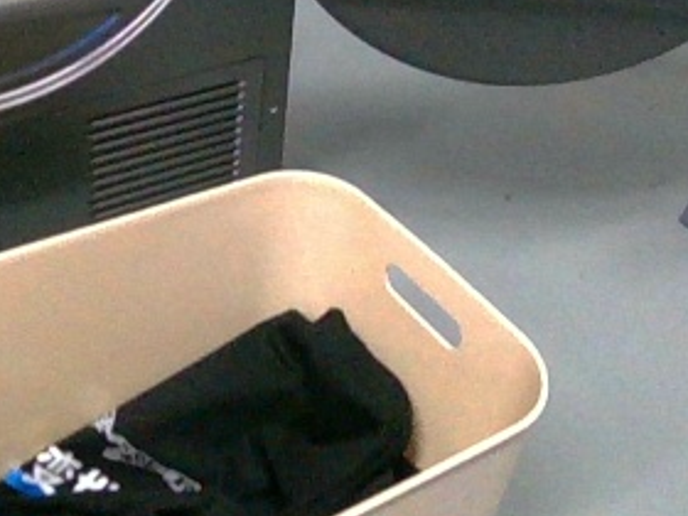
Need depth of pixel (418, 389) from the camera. 64.0cm, roughly.
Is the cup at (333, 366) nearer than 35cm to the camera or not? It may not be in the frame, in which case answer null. null
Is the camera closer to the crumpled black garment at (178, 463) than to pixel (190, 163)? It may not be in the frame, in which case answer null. yes
